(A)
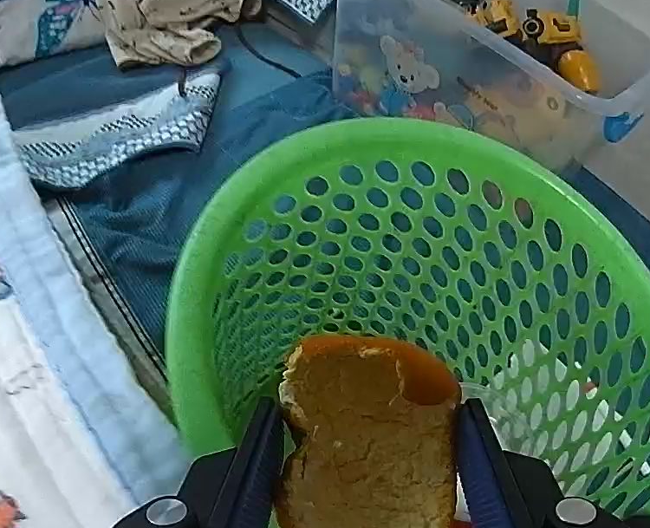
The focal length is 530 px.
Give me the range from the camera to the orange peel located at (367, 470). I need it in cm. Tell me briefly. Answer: 10.9 centimeters or so.
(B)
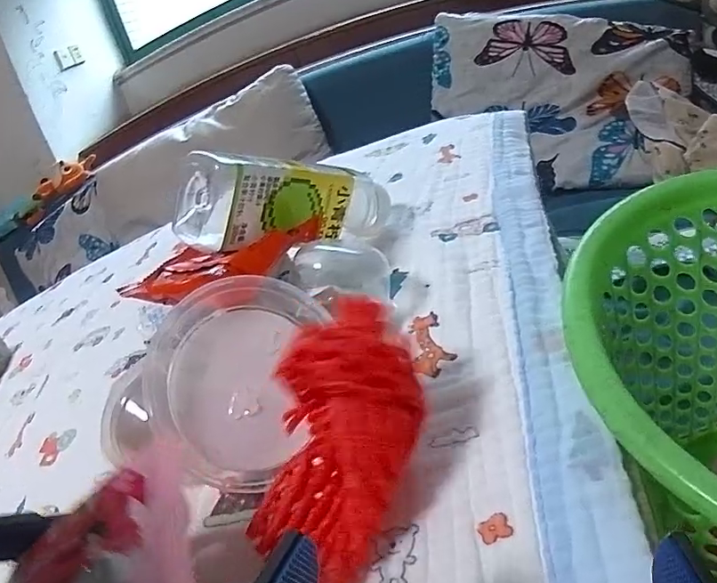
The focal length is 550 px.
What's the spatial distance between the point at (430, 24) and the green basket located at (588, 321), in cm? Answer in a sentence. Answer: That's roughly 148.9 centimeters.
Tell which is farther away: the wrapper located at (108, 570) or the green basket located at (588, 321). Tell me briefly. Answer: Probably the green basket.
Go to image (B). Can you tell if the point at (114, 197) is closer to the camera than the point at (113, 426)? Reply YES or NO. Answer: NO.
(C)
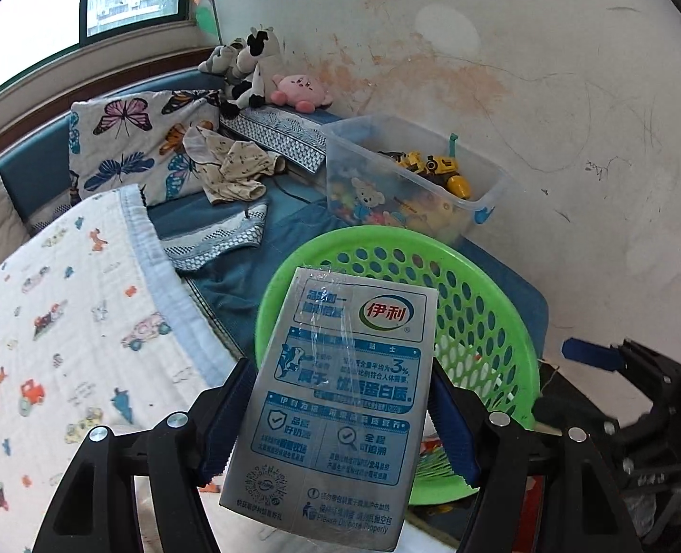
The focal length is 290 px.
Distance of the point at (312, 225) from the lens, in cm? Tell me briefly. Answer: Estimated at 78.9 centimeters.
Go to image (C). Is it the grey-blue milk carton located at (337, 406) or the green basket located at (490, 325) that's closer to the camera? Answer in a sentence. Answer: The grey-blue milk carton is nearer the lens.
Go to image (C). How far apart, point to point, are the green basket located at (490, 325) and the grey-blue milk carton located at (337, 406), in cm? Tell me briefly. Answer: Just about 27.2 centimeters.
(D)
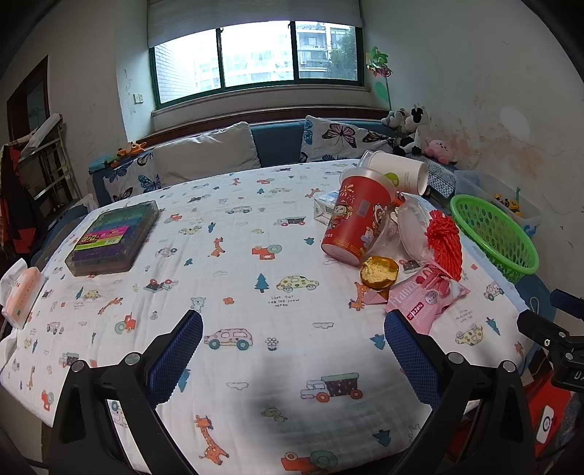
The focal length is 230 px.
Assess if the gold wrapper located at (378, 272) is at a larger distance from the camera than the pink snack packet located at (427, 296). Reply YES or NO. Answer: YES.
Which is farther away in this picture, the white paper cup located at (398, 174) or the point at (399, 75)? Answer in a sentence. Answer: The point at (399, 75) is farther.
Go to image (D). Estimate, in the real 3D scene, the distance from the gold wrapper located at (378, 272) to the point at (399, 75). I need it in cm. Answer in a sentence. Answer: I'd say 178.9 centimeters.
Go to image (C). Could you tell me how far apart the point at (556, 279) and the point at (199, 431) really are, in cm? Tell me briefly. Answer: Approximately 94.7 centimeters.
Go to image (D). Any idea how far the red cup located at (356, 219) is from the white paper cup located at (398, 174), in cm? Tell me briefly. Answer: 11.0 centimeters
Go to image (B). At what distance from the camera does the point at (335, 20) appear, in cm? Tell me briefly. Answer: Close to 184.7 centimeters.
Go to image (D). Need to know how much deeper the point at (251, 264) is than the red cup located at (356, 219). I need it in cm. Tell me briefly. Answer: by 5.1 centimeters
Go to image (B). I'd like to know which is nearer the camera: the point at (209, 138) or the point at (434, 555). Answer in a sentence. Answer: It looks like the point at (434, 555) is nearer.
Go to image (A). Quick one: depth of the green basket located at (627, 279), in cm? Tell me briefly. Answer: Depth: 28.1 centimeters.
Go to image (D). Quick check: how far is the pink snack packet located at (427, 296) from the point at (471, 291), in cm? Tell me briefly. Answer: Just about 11.7 centimeters.
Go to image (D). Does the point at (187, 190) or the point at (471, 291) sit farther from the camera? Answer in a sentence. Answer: The farther one is the point at (187, 190).
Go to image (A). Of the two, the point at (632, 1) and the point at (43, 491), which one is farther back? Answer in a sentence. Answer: The point at (632, 1) is further.
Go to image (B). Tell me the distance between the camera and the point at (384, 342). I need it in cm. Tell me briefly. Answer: Approximately 21.6 centimeters.
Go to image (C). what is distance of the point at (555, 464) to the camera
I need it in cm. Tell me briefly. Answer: Around 5.4 centimeters.
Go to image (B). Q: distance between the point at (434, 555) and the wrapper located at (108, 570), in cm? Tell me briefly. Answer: Roughly 11.5 centimeters in a straight line.
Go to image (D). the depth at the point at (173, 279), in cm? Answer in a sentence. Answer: It's 30.6 centimeters away.
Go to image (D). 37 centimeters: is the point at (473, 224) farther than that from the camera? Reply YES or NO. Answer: YES.
